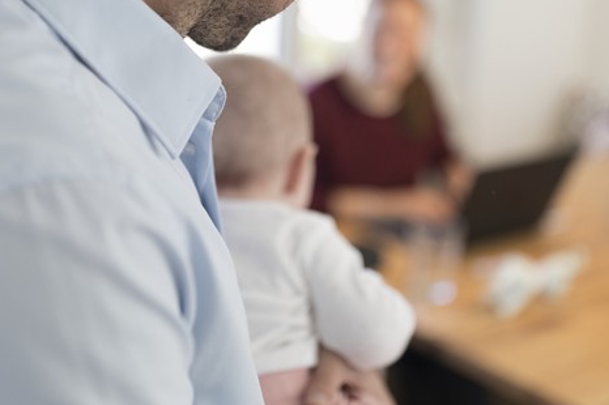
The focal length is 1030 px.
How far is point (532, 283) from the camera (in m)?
2.150
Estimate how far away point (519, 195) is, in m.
2.461
